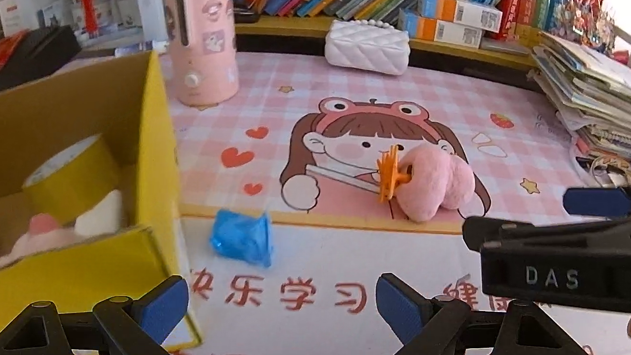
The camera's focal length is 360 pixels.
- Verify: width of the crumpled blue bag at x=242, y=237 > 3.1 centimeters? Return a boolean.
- true
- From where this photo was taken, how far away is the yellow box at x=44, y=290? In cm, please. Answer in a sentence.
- I'd say 13.5 centimeters.
